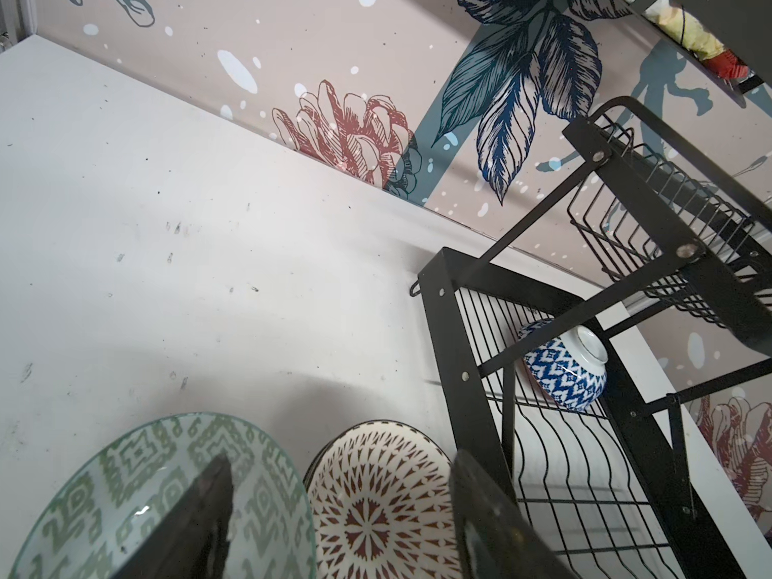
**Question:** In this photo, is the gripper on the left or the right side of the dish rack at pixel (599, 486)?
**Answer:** Left.

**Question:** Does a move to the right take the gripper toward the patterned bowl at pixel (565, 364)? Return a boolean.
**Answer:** True

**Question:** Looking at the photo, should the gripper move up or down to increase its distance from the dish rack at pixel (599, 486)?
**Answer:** Up.

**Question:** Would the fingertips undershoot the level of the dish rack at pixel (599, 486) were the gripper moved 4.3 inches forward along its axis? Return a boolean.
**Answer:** True

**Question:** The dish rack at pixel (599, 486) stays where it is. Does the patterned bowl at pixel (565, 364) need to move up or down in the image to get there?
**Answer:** Down.

